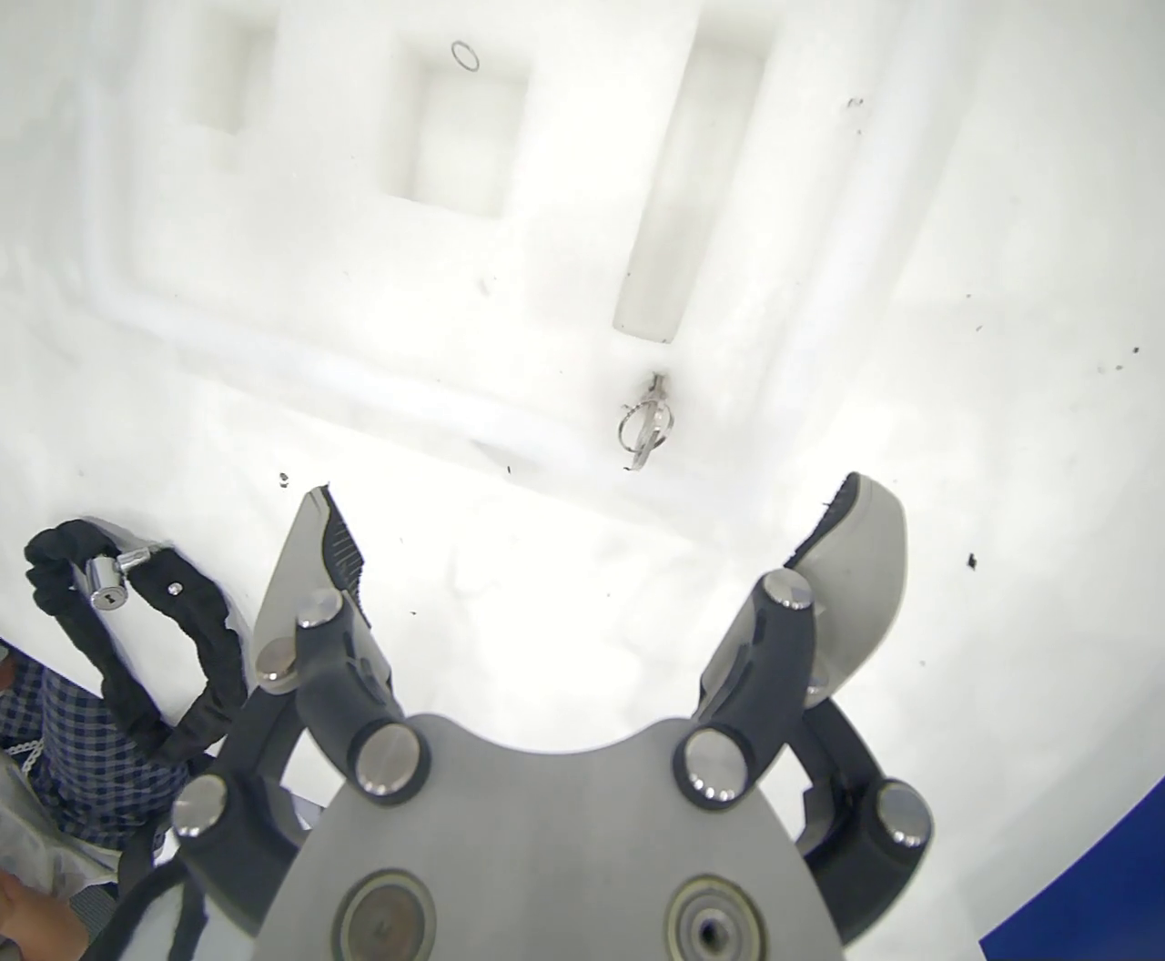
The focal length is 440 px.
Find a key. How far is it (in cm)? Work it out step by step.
Location: (647, 420)
Edges: (627, 406), (665, 439)
Size in pixels = sqrt((665 - 627)**2 + (439 - 406)**2) = 50 px
True size ~ 1.9 cm
Distance = focal length * true size / size in pixels = 440 * 1.9 / 50 = 16.7 cm
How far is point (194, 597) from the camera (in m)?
0.267
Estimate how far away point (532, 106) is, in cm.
14.0
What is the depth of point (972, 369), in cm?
15.9
